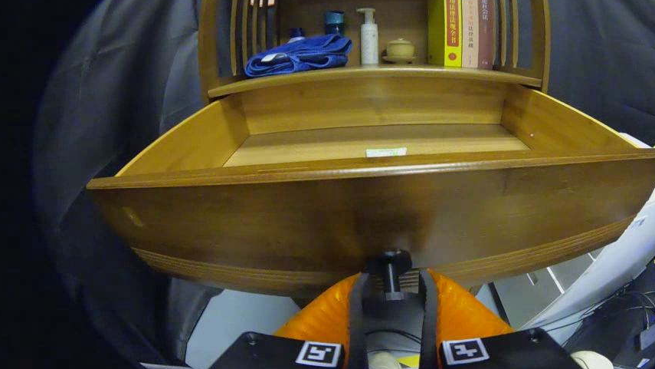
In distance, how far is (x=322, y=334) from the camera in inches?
3.27

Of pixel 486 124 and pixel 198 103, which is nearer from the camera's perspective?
pixel 486 124

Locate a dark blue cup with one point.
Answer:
(334, 21)

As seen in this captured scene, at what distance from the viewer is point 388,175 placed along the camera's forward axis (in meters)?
0.109

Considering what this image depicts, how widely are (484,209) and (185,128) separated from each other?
33.9 cm

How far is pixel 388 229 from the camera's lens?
0.423ft

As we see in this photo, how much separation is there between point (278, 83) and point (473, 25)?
0.447 m

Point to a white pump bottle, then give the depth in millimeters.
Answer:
(368, 37), 556 millimeters

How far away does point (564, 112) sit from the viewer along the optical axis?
20.1cm

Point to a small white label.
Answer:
[386, 152]

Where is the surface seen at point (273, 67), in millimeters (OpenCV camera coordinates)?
(-120, -256, 438)

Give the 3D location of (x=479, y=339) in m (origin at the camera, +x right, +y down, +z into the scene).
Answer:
(0.044, 0.059, 0.055)

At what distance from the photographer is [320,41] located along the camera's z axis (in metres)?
0.444

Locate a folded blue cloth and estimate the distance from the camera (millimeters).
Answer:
(298,55), 409 millimeters

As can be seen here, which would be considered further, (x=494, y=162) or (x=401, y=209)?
(x=401, y=209)

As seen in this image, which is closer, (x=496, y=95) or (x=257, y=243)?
(x=257, y=243)

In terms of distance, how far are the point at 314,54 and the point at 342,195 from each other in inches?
15.80

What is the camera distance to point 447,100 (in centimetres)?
38.6

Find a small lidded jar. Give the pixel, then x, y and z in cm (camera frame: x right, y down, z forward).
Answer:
(400,50), at (16.2, -39.4, 53.6)

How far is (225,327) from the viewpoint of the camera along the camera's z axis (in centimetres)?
90.9

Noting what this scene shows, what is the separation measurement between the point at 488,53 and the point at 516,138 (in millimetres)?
269

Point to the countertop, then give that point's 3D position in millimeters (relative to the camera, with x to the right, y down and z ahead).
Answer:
[373, 72], at (57, -184, 324)

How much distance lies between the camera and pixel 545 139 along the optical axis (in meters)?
0.256
